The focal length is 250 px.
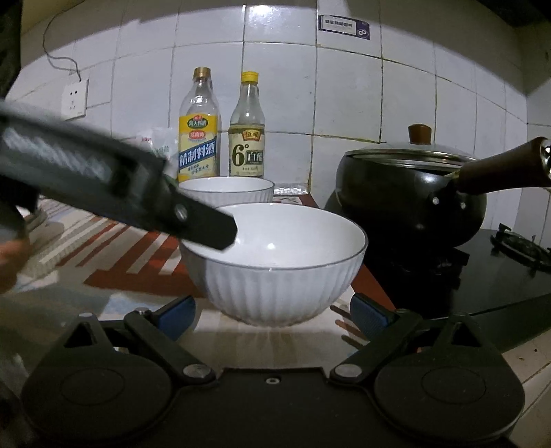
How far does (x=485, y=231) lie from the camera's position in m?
0.525

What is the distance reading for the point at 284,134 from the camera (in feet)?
1.640

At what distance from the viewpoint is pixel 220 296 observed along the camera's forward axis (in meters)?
0.122

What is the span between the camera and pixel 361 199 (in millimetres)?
338

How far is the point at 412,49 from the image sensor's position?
0.415m

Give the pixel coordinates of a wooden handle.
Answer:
[502, 165]

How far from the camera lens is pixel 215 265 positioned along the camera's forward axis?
109 mm

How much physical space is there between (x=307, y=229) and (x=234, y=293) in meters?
0.088

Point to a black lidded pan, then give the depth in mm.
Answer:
(406, 203), 280 mm

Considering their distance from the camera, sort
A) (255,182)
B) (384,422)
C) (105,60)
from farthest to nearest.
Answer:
(105,60)
(255,182)
(384,422)

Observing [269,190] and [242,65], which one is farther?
[242,65]

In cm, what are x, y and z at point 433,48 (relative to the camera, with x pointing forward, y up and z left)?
(40.8, 47.8, -40.7)

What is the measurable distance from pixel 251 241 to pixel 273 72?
42.7 cm

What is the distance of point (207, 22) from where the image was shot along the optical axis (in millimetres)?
393

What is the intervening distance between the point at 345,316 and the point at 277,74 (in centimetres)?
48.4

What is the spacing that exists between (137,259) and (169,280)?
0.199 feet

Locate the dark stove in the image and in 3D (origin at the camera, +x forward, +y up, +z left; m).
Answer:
[482,275], at (0.314, -0.060, -0.348)

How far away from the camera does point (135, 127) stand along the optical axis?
475 millimetres

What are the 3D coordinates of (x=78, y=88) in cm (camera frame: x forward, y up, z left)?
(41.1, 37.3, 47.5)

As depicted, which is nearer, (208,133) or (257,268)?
(257,268)
